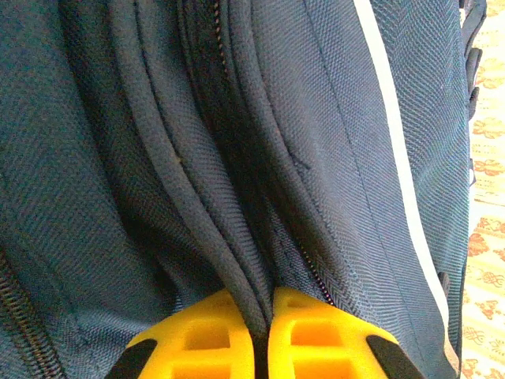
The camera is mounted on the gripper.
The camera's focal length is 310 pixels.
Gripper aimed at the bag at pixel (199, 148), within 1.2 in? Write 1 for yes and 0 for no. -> 0
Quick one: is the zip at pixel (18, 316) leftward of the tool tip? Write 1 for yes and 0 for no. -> 1
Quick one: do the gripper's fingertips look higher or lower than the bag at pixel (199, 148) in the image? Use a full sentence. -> In the image, the gripper's fingertips appear lower than the bag at pixel (199, 148).
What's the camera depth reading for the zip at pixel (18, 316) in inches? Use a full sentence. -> Measured from the camera, the zip at pixel (18, 316) is 3.2 in away.
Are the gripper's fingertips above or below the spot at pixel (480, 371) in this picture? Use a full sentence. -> In the picture, the gripper's fingertips are above the spot at pixel (480, 371).
